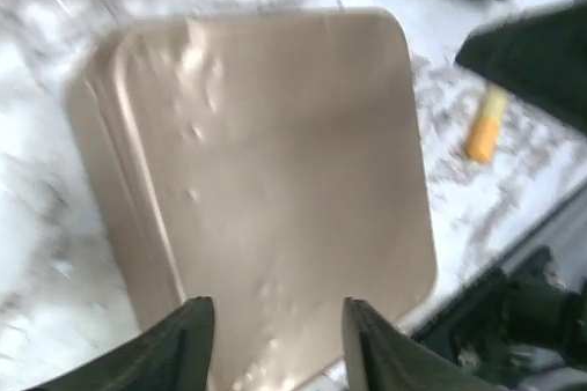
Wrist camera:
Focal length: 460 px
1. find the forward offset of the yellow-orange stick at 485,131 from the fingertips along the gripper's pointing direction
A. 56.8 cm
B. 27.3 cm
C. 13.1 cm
B
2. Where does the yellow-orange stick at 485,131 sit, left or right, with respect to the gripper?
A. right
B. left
A
